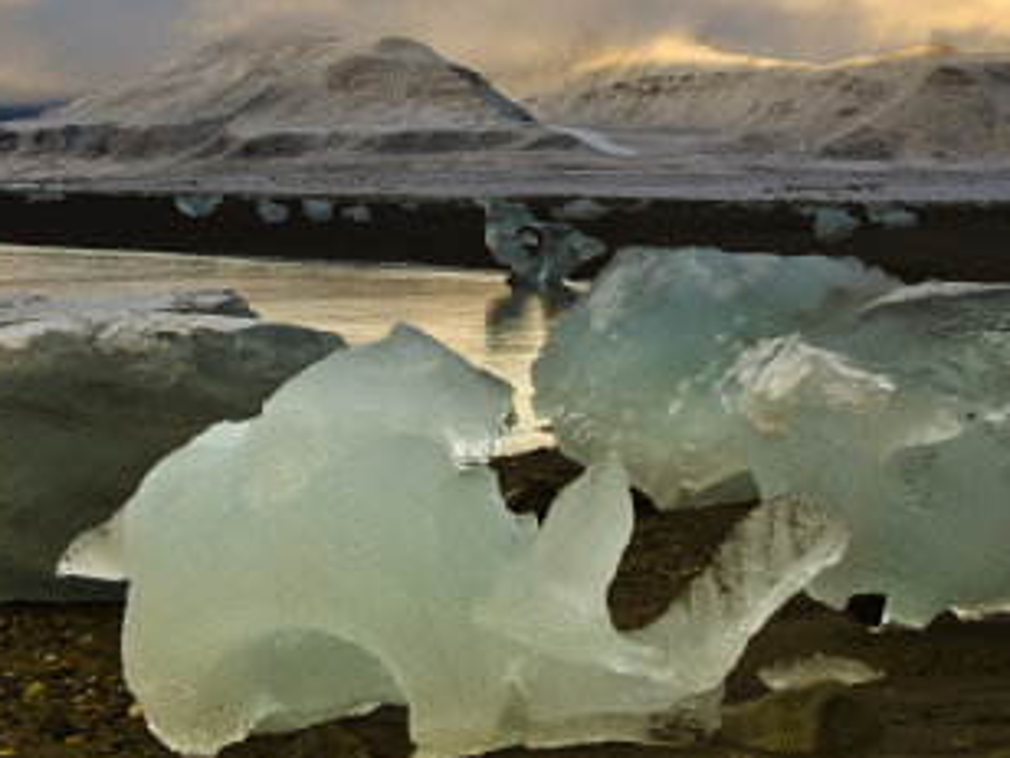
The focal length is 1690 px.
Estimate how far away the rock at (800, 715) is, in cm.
382.0
